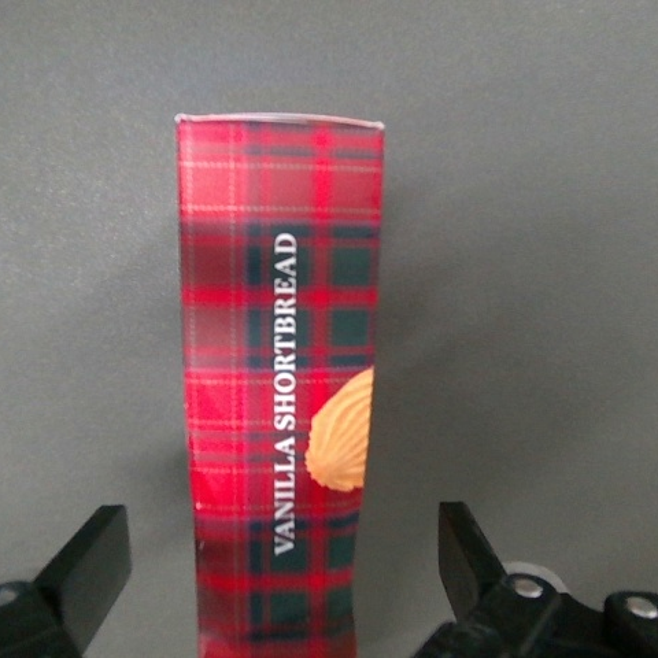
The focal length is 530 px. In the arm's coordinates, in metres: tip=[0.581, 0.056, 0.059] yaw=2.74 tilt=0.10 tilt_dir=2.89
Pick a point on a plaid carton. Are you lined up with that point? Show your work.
Plaid carton: pixel (281, 411)
Going straight down, the gripper lands at: (279, 506)
Gap right in the picture ≈ 0.000 m
Gap up in the picture ≈ 0.044 m
Picture right, in the arm's axes = (cos(yaw), sin(yaw)) = (cos(2.74), sin(2.74)) = (-0.920, 0.391)
Picture up, in the arm's axes = (-sin(yaw), cos(yaw)) = (-0.391, -0.920)
Move = gap right × picture right + gap up × picture up = 0.000 × (-0.920, 0.391) + 0.044 × (-0.391, -0.920) = (-0.017, -0.040) m
Goal = tip + move = (0.581, 0.056) + (-0.017, -0.040) = (0.564, 0.016) m
Distance to move = √((-0.017)² + (-0.040)²) = 0.043 m
Lined up (within 0.02 m)? 0.043 ≥ 0.02, so no
